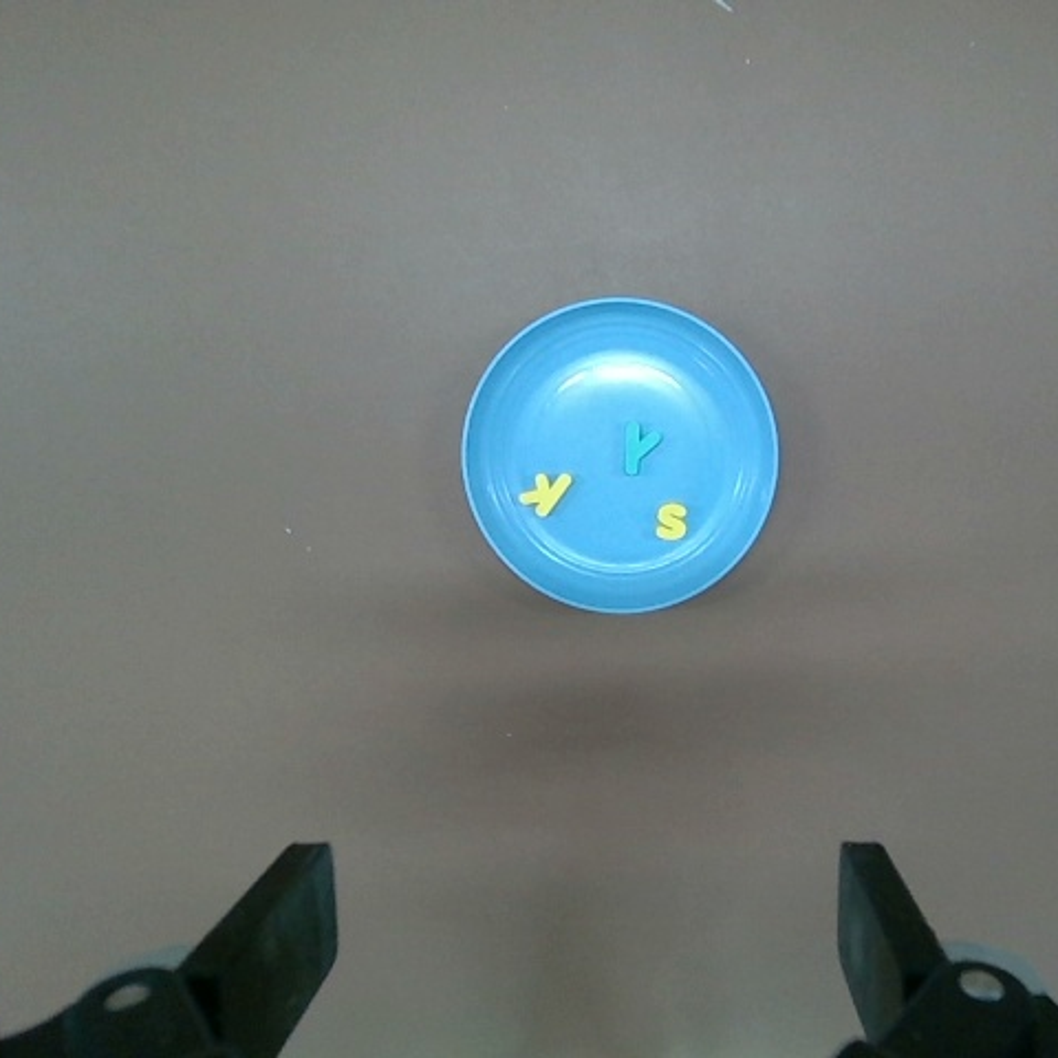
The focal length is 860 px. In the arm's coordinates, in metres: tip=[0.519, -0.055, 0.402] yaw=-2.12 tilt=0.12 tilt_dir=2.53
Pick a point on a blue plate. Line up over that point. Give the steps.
Blue plate: pixel (620, 446)
Going straight down, the gripper lands at: (631, 508)
Gap right in the image ≈ -0.007 m
Gap up in the image ≈ 0.039 m
Image right, in the arm's axes = (cos(yaw), sin(yaw)) = (cos(-2.12), sin(-2.12)) = (-0.522, -0.853)
Image up, in the arm's axes = (-sin(yaw), cos(yaw)) = (0.853, -0.522)
Move = gap right · image right + gap up · image up = -0.007 · (-0.522, -0.853) + 0.039 · (0.853, -0.522) = (0.037, -0.014) m
Goal = tip + move = (0.519, -0.055) + (0.037, -0.014) = (0.556, -0.069) m
Distance to move = √(0.037² + (-0.014)²) = 0.040 m
Lined up to begin with (within 0.02 m)? 0.040 ≥ 0.02, so no
